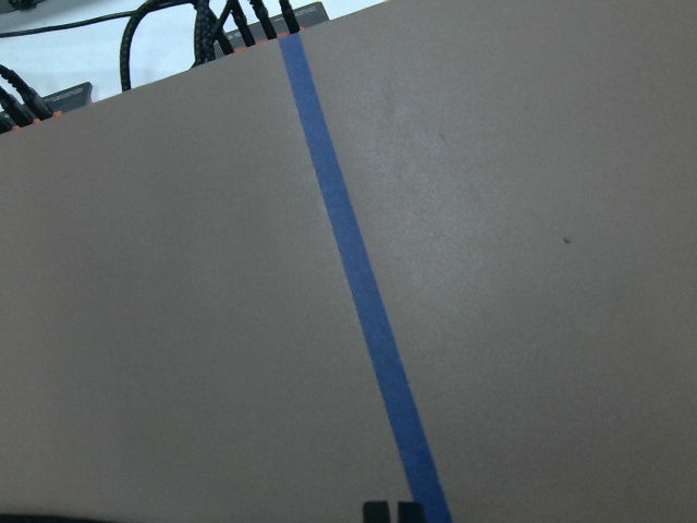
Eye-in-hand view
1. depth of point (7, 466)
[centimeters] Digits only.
19
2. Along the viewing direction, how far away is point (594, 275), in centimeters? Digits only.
18
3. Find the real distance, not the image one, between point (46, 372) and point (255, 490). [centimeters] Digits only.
10
